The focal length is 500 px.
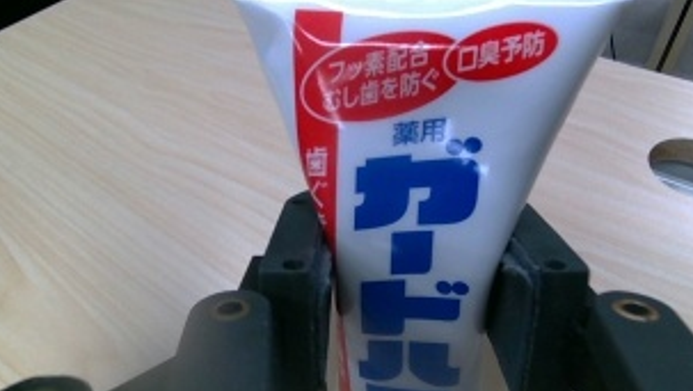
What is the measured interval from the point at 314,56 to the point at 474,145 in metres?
0.027

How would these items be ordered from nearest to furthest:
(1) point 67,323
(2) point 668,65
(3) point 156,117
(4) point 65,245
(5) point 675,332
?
(5) point 675,332
(1) point 67,323
(4) point 65,245
(3) point 156,117
(2) point 668,65

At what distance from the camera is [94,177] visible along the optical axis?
31.2 cm

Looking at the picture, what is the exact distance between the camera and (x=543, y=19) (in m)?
0.066

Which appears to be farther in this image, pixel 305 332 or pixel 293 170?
pixel 293 170

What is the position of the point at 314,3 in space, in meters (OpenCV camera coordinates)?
(-0.004, -0.027, 0.069)

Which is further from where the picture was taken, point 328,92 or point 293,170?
point 293,170

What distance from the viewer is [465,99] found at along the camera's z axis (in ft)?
0.229

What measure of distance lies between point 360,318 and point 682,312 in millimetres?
199

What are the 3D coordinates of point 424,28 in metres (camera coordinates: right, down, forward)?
(0.011, -0.023, 0.067)

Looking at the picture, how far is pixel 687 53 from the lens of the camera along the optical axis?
4.348ft

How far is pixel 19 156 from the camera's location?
33.2cm

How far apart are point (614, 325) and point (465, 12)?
46mm

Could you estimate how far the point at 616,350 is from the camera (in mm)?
60

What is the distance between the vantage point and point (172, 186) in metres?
0.299

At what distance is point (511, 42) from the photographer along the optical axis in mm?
66

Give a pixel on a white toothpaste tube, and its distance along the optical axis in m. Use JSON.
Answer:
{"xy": [424, 209], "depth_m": 0.078}
